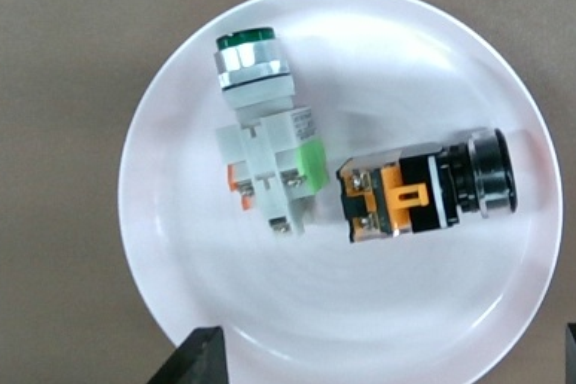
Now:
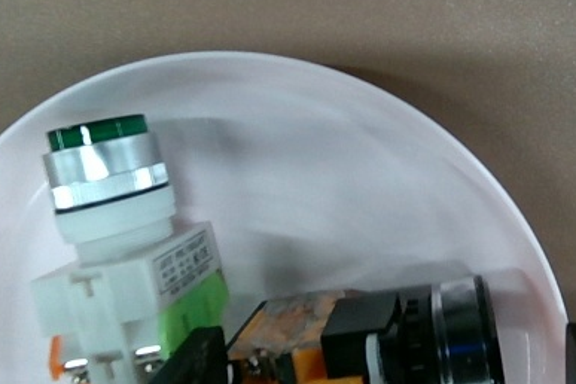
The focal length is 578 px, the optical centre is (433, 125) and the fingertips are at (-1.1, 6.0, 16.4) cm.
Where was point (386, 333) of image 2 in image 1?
[440, 157]
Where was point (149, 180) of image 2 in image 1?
[279, 69]
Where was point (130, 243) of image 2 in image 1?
[271, 108]
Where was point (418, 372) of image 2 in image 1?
[461, 185]
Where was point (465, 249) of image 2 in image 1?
[486, 118]
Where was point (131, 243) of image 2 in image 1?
[272, 108]
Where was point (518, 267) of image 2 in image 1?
[523, 128]
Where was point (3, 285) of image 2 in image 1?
[173, 150]
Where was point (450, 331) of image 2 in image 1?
[481, 158]
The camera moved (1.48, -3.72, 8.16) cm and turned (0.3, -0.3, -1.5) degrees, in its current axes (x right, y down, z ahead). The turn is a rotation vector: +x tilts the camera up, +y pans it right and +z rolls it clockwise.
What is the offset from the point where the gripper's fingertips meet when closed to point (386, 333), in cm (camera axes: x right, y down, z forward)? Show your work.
Same point in image 1: (440, 157)
Lens distortion: small
Without the rotation = (440, 157) rotated by (-0.3, 0.3, 1.5) degrees = (442, 160)
Disparity in y = 160 - 333 = -173 px
Pixels from centre = 160 - 125 = 35 px
Depth = (focal length · move down - pixels from centre · move ahead) / disparity = (578 · (-3.72) - 35 · 8.16) / (-173) = (-2150.16 - 285.6) / (-173) = -2435.76 / (-173) = 14.1 cm
Right of the camera = (x - centre x) · depth / focal length = (386 - 433) · 14.1 / 578 = -1.1 cm
Down from the camera = (y - centre y) · depth / focal length = (333 - 125) · 14.1 / 578 = 5.1 cm
From the fingertips = (right, down, depth) - fingertips = (-1.1, 5.1, 14.1) - (-1.1, 6.0, 16.4) = (0.0, -0.9, -2.3) cm
Would closing now pinch that exact spot? maybe
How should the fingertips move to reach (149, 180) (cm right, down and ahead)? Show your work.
Same point in image 1: (279, 69)
Lens distortion: small
Without the rotation = (279, 69) rotated by (-0.3, 0.3, 1.5) degrees = (284, 68)
Disparity in x = 284 - 149 = 135 px
Pixels from centre = 284 - 433 = -149 px
Depth = (focal length · move right - pixels from centre · move ahead) / disparity = (578 · 1.48 - (-149) · 8.16) / 135 = (855.44 - (-1215.84)) / 135 = 2071.28 / 135 = 15.3 cm
Right of the camera = (x - centre x) · depth / focal length = (149 - 433) · 15.3 / 578 = -7.5 cm
Down from the camera = (y - centre y) · depth / focal length = (180 - 125) · 15.3 / 578 = 1.5 cm
From the fingertips = (right, down, depth) - fingertips = (-7.5, 1.5, 15.3) - (-1.1, 6.0, 16.4) = (-6.4, -4.5, -1.1) cm
Would closing now pinch that exact spot? no
